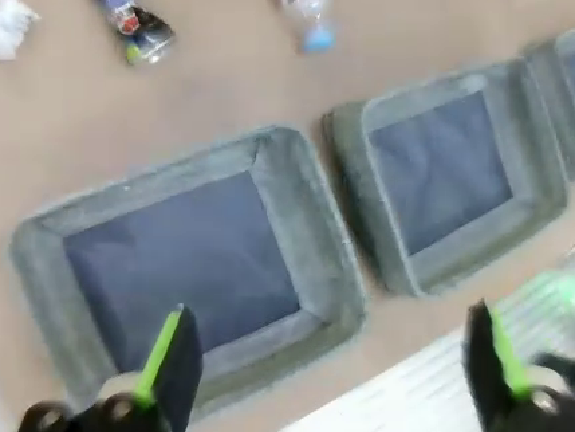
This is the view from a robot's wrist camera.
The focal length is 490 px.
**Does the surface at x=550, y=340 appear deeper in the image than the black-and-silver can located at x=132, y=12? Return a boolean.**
True

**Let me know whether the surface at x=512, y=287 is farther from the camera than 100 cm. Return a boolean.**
False

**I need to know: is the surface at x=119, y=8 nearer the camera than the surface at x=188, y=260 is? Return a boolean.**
True

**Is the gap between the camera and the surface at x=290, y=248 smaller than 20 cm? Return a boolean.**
False

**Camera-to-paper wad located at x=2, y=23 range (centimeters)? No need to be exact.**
Looks like 39 cm.

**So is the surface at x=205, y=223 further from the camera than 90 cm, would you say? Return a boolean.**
False

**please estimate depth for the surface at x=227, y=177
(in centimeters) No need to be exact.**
It's 49 cm away.

